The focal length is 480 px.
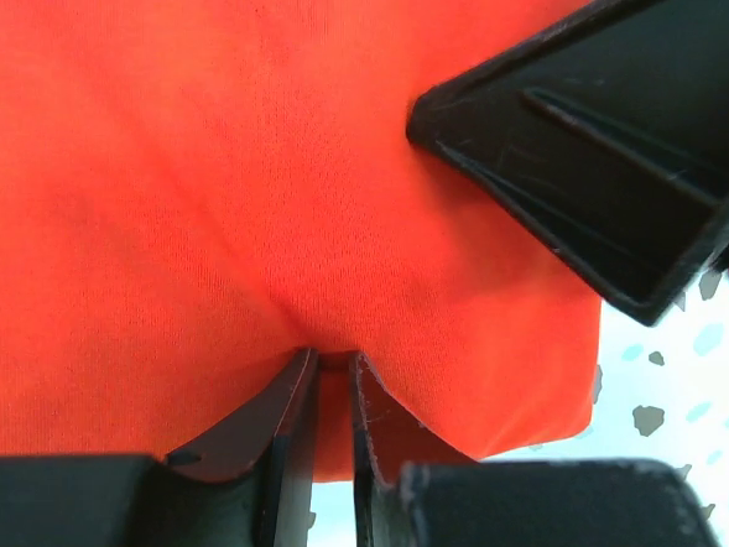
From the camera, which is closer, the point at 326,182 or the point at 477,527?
the point at 477,527

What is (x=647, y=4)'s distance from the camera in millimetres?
88

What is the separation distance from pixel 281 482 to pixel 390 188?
3.49 inches

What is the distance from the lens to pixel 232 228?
131 mm

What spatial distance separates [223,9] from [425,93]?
55mm

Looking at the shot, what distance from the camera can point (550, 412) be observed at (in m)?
0.175

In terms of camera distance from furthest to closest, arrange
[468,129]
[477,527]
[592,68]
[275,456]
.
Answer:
[468,129], [592,68], [275,456], [477,527]

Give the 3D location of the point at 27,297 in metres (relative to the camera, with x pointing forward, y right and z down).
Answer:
(0.119, -0.085, 0.006)

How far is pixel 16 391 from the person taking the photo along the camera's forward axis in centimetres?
12.0

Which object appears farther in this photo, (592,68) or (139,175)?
(139,175)

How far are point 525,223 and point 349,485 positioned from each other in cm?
12.0

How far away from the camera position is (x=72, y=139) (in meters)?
0.116

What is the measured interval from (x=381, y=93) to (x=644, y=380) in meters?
0.173

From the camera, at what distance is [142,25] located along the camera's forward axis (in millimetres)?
113

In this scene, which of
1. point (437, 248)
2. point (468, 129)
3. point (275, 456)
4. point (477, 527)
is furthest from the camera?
point (437, 248)

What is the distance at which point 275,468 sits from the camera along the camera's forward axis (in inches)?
2.84

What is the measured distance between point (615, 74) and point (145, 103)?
10.5 centimetres

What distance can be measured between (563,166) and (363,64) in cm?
6.0

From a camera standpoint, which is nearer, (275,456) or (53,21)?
(275,456)

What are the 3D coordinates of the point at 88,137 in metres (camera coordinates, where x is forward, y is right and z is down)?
(0.116, -0.067, -0.033)

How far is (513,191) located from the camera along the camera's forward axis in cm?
11.2

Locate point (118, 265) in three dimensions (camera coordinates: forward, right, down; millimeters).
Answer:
(123, -64, -2)

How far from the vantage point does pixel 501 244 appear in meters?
0.155
